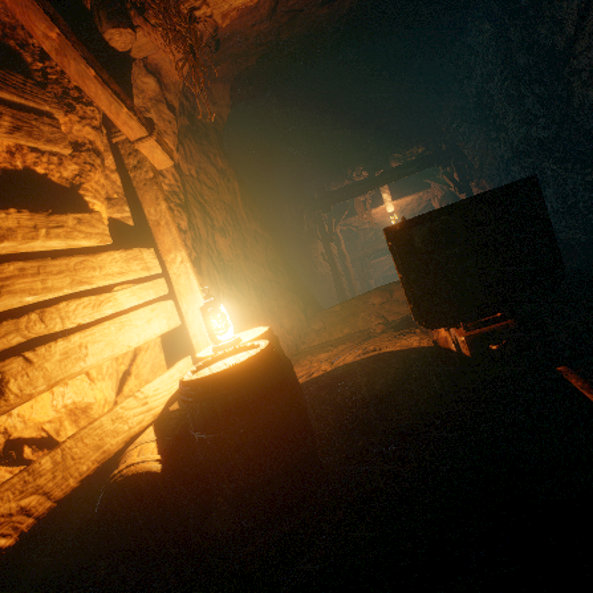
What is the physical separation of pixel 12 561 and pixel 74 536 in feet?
1.23

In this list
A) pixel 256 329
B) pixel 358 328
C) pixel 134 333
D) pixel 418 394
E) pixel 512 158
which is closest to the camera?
pixel 134 333

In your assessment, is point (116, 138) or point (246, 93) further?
point (246, 93)

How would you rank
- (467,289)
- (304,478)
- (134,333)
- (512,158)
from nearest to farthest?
1. (304,478)
2. (467,289)
3. (134,333)
4. (512,158)

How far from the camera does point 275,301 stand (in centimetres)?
716

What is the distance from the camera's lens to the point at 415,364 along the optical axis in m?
4.30

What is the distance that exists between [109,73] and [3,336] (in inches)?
95.6

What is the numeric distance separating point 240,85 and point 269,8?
6.31 feet

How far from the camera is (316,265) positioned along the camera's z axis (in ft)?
39.6

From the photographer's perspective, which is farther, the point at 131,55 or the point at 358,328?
the point at 358,328

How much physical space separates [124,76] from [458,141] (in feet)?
29.9

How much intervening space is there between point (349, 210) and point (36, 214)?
40.4ft

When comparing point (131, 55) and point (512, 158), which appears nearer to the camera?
point (131, 55)

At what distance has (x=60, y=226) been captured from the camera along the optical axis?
289cm

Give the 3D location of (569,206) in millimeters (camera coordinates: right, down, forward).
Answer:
(4142, -1364, 6096)

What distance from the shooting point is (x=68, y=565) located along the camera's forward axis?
284 cm

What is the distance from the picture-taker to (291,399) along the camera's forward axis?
103 inches

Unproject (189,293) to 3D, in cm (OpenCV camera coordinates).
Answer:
(-92, -3, 379)

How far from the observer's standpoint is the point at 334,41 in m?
6.75

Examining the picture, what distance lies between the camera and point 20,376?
2.31 metres

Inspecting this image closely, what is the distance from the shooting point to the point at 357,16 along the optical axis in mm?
6118

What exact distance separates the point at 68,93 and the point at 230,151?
553 centimetres

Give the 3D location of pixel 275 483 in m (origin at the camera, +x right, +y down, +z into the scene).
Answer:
(-0.11, 1.09, 2.51)
